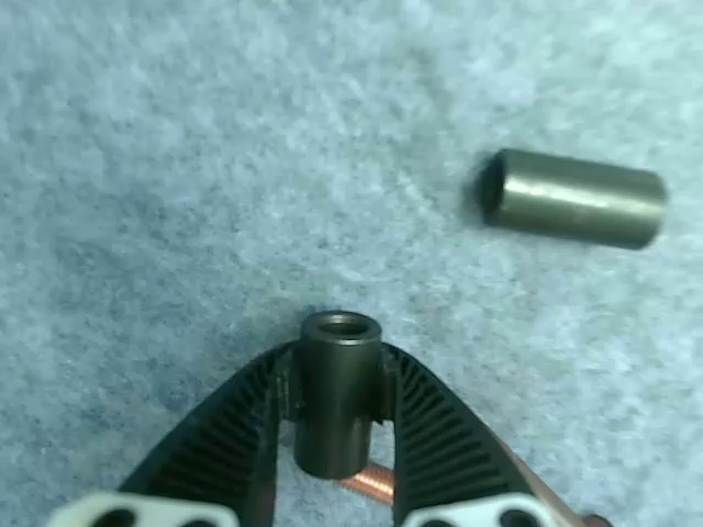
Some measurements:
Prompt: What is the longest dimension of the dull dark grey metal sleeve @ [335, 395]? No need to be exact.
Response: 4 centimetres

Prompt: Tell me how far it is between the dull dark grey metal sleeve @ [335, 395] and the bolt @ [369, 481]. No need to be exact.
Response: 5 centimetres

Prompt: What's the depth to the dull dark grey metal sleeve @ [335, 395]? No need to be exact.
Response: 11 centimetres

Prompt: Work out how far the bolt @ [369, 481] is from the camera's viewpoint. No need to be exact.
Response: 14 centimetres

